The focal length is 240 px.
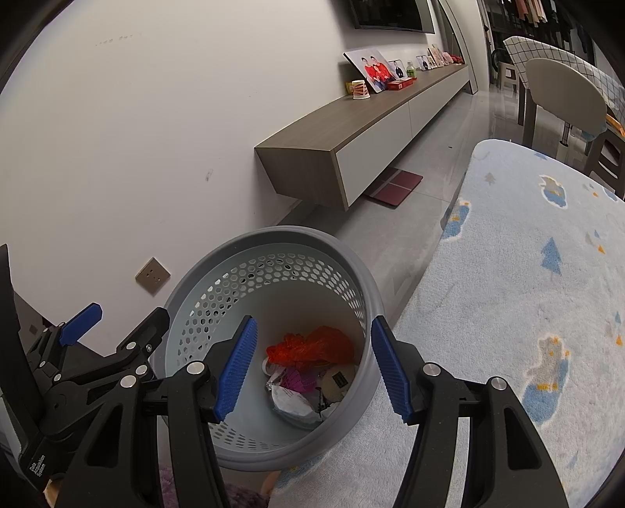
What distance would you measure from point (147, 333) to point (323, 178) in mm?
602

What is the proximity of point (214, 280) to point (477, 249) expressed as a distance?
325mm

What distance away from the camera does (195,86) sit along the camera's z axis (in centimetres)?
46.9

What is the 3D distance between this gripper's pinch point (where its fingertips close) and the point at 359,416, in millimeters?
81

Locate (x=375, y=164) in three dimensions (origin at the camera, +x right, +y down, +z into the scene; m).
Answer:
(0.199, -0.335, 0.716)

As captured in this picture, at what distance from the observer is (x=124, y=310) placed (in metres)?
0.553

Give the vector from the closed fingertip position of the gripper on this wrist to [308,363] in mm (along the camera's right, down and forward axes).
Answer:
(-11, 120, 239)

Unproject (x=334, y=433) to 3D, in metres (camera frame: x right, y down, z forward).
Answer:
(0.014, 0.117, 0.139)

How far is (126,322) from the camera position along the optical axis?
567 mm

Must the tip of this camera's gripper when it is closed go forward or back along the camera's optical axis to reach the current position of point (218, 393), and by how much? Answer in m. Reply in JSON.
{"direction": "back", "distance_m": 0.061}

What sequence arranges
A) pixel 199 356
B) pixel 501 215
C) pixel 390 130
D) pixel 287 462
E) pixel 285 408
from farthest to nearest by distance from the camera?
pixel 390 130
pixel 285 408
pixel 199 356
pixel 501 215
pixel 287 462

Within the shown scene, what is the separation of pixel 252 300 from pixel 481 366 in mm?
313

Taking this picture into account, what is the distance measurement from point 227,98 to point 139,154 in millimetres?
307

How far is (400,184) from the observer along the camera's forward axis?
0.968 m

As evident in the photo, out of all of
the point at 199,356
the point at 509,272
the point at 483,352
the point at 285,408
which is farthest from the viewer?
the point at 285,408

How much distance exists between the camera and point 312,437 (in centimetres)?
13.6

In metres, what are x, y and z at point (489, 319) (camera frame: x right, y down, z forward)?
(0.155, 0.046, 0.167)

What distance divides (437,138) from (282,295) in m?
1.421

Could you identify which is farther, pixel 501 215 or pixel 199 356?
pixel 199 356

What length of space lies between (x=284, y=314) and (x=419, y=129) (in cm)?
102.3

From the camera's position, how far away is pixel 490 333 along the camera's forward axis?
160 millimetres

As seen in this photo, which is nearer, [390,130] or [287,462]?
[287,462]

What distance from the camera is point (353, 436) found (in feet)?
0.480

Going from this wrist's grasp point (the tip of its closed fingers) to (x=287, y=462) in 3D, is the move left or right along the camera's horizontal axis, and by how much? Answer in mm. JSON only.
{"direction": "left", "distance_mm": 20}

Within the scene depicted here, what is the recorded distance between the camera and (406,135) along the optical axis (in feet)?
2.682

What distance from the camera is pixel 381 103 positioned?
28.13 inches

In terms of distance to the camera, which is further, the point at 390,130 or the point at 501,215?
the point at 390,130
